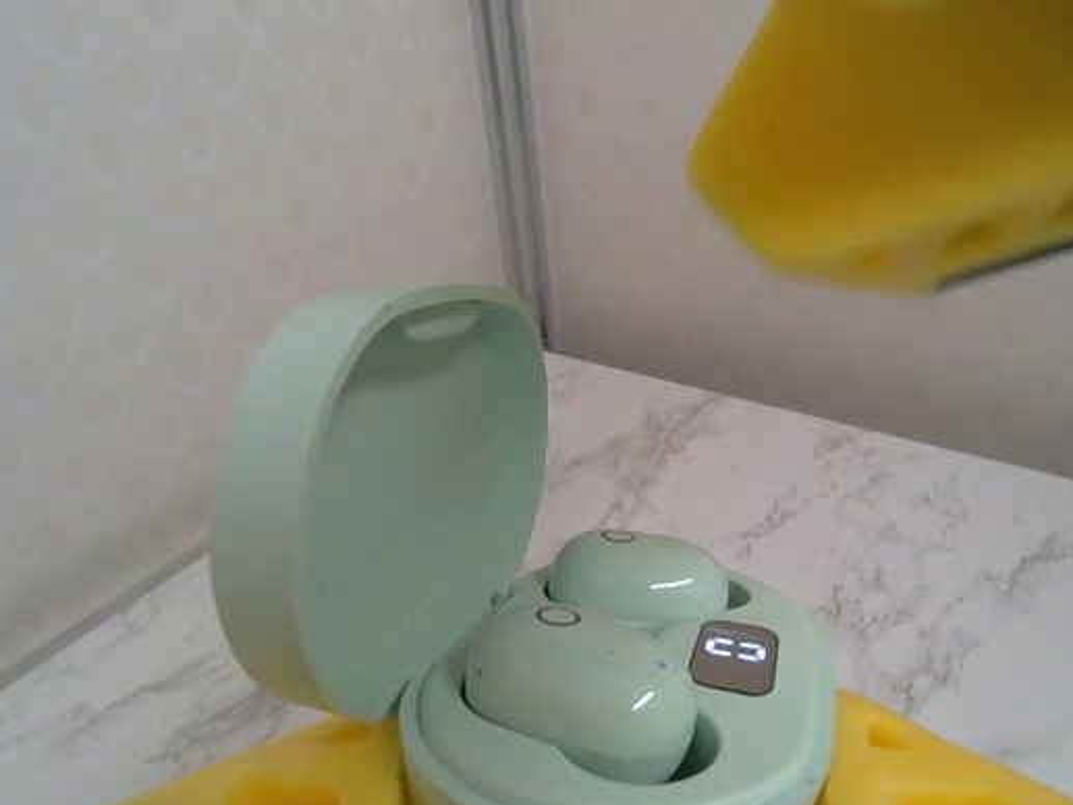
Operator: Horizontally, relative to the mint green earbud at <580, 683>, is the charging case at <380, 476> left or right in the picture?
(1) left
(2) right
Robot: (1)
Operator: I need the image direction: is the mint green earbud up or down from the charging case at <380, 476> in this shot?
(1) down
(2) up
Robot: (1)
